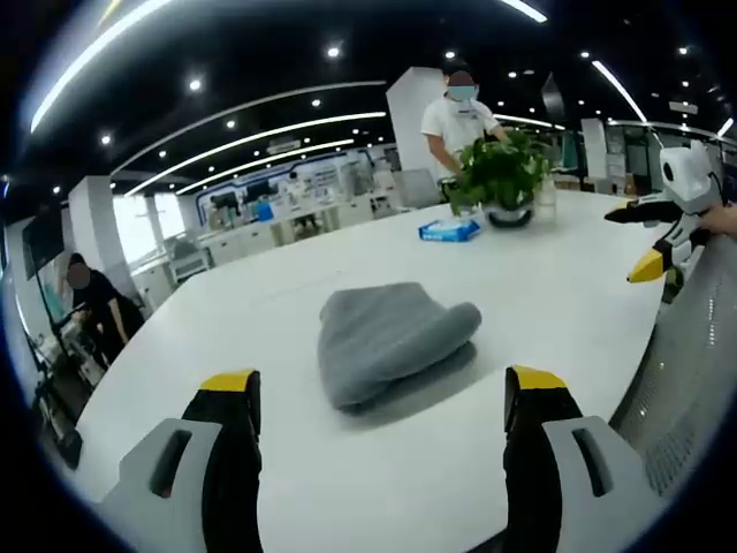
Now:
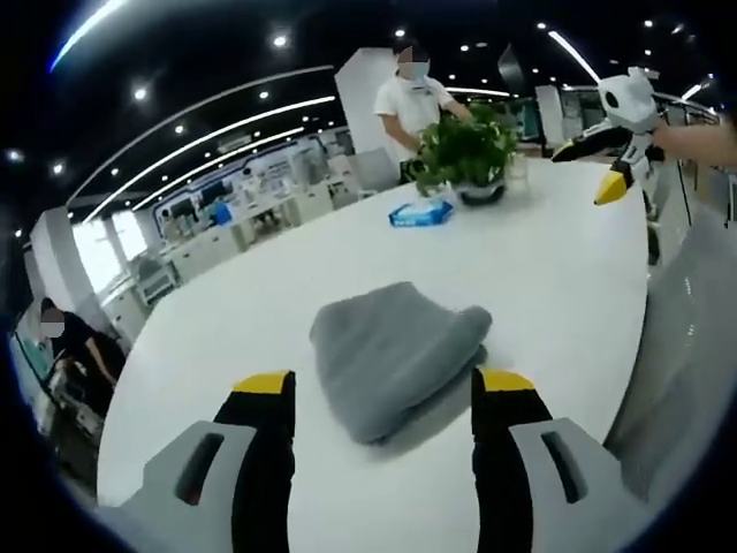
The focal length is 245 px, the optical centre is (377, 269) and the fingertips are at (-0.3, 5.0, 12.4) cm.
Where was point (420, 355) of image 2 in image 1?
[407, 337]
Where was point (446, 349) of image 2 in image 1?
[430, 337]
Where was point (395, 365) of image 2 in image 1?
[382, 345]
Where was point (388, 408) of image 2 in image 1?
[367, 379]
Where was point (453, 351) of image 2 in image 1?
[436, 339]
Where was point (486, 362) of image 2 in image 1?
[476, 358]
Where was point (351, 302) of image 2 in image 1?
[360, 291]
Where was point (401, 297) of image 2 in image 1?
[405, 293]
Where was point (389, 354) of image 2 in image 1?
[380, 335]
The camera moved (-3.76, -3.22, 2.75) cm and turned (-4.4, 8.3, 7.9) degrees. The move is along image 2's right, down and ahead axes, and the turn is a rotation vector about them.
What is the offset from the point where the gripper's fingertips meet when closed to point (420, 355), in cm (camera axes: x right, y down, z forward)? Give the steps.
In image 1: (407, 337)
Lens distortion: small
Without the rotation = (407, 337) rotated by (4.4, -8.3, -7.9) degrees = (379, 314)
Disparity in x = 379 − 420 = -41 px
Pixels from centre = 379 − 377 = 2 px
Depth = (focal length × move right − pixels from centre × move ahead) / disparity = (245 × (-3.76) − 2 × 2.75) / (-41) = (-921.2 − 5.5) / (-41) = -926.7 / (-41) = 22.6 cm
Right of the camera ≈ 4.2 cm
Down from the camera ≈ 8.4 cm
From the fingertips = (right, down, depth) − fingertips = (4.2, 8.4, 22.6) − (-0.3, 5.0, 12.4) = (4.5, 3.4, 10.2) cm
If I closed now, would that point be between the fingertips? no
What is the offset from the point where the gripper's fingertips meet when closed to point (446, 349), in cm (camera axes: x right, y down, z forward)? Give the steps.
In image 1: (430, 337)
Lens distortion: small
Without the rotation = (430, 337) rotated by (4.4, -8.3, -7.9) degrees = (400, 311)
Disparity in x = 400 − 446 = -46 px
Pixels from centre = 400 − 377 = 23 px
Depth = (focal length × move right − pixels from centre × move ahead) / disparity = (245 × (-3.76) − 23 × 2.75) / (-46) = (-921.2 − 63.25) / (-46) = -984.45 / (-46) = 21.4 cm
Right of the camera ≈ 6.4 cm
Down from the camera ≈ 7.5 cm
From the fingertips = (right, down, depth) − fingertips = (6.4, 7.5, 21.4) − (-0.3, 5.0, 12.4) = (6.7, 2.5, 9.0) cm
If I closed now, would that point be between the fingertips? no
